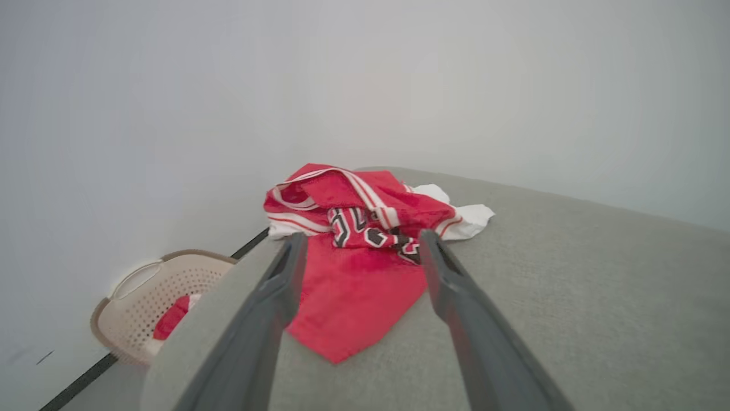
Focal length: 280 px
Operator: Find the distance between the surface at <550, 316> and the camera. Answer in m. Return JSON.
Robot: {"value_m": 0.253}
Operator: Next, the distance between the surface at <121, 272> and the surface at <628, 324>. Answer in m. Return JSON.
Robot: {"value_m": 0.884}
Operator: If I'm looking through this camera, how far away is the surface at <628, 324>? Answer in m. Return JSON.
Robot: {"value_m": 0.242}
Operator: what is the distance from camera to the surface at <121, 272> minus the distance to the surface at <471, 17>
Answer in m. Return JSON.
Robot: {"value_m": 0.107}
Operator: Is the surface at <466, 259> more than 0.56 metres from where the picture was taken? Return JSON.
Robot: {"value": false}
Operator: In this picture, how far from the camera is the surface at <124, 314>? Answer in m. Return JSON.
Robot: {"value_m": 0.638}
Operator: Tell me the distance from the camera to the surface at <285, 368>. Answer in m. Return JSON.
Robot: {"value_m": 0.228}
Operator: What's the spatial distance between the surface at <285, 368> and the surface at <550, 316>? Answer in m. Return JSON.
Robot: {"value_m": 0.239}
